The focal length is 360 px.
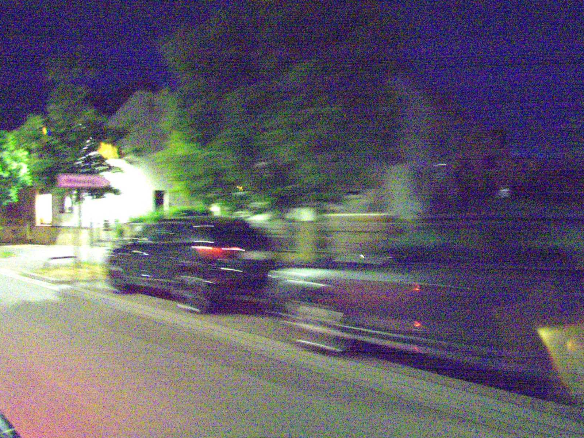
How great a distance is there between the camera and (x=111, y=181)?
10071 millimetres

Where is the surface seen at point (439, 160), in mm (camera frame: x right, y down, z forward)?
(6986, -2721, 17895)

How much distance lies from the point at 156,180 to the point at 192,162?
43.8ft

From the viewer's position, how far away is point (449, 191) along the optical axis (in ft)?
66.1

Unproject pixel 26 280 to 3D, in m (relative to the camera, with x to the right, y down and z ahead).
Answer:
(-7.06, 1.60, 9.24)

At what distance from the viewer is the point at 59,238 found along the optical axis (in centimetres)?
2083

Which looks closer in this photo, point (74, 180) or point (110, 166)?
point (74, 180)

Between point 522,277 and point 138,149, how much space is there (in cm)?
1004

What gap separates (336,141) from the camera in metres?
8.61

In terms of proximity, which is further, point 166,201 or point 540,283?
point 166,201

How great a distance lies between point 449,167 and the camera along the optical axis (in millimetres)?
20154

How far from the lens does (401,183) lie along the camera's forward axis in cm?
1475

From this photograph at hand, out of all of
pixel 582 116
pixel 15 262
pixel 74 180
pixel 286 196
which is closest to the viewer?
pixel 582 116

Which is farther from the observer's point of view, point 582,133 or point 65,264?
point 65,264

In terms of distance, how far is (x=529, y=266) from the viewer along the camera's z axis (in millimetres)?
2968

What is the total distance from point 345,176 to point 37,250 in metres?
18.2

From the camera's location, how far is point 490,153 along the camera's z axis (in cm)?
3668

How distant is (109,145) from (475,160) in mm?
36011

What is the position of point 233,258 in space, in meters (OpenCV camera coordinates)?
(-0.92, 0.59, 5.61)

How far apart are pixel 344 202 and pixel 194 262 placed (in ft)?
22.2

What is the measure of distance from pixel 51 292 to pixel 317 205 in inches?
333

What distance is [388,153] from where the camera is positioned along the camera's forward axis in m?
12.2

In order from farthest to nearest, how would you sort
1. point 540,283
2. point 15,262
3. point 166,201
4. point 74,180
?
point 166,201, point 15,262, point 74,180, point 540,283
